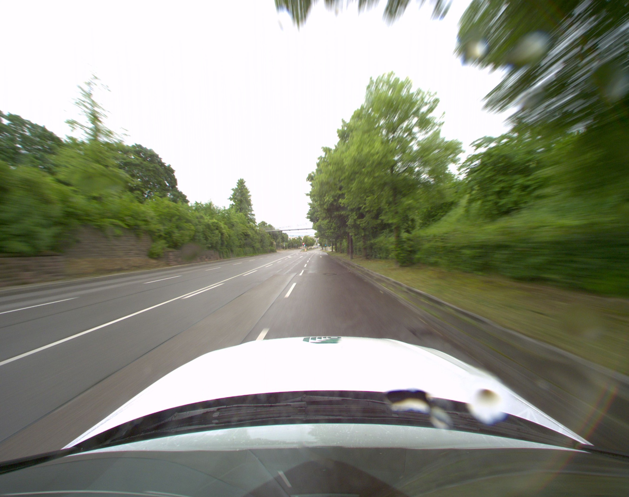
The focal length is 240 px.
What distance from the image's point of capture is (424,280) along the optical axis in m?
7.49

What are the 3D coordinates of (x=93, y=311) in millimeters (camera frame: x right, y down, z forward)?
(-5552, 1569, 5802)

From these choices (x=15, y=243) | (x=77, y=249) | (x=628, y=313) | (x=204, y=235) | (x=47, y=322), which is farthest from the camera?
(x=204, y=235)

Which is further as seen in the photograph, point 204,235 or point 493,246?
point 204,235

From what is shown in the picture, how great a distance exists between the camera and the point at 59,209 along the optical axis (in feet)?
33.8

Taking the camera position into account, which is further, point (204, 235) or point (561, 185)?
point (204, 235)

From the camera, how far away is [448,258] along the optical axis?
8.28m

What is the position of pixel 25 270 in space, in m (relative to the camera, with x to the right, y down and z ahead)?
(-11.79, 0.92, 9.47)

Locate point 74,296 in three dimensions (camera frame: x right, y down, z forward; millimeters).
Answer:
(-7943, 1592, 7661)

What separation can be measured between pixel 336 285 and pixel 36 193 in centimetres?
1341

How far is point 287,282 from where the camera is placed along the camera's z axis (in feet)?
34.8

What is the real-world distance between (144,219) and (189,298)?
14241 mm

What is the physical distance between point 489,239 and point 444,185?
6298mm

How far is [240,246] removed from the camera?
3972 centimetres

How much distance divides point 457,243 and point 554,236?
116 inches

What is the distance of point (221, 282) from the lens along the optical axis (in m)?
10.9

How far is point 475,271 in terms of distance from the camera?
6929mm

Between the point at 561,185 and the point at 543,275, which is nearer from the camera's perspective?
the point at 561,185

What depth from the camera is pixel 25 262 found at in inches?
375

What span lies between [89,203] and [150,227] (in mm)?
3645

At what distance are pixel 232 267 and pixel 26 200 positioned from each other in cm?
1152

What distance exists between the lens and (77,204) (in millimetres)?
12695

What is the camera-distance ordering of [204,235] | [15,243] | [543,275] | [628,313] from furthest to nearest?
[204,235], [15,243], [543,275], [628,313]
